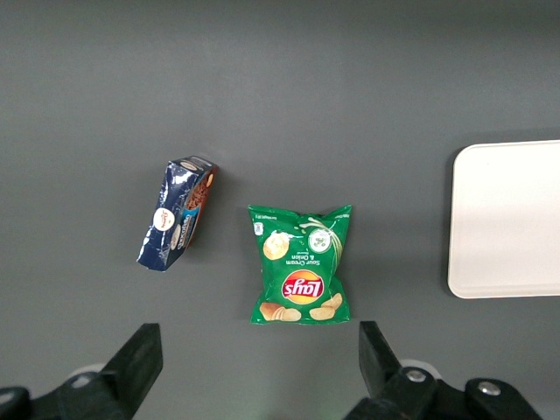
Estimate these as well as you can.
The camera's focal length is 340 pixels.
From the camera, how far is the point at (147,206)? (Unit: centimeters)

55.8

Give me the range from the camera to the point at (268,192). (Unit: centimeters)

55.4

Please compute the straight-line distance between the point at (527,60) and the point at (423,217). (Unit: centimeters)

27.6

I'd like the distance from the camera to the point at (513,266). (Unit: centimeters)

57.2

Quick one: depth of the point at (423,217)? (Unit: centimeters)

55.8

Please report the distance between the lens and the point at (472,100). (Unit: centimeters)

51.9

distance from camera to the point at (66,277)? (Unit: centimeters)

58.4

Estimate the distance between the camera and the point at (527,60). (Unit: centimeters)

50.8

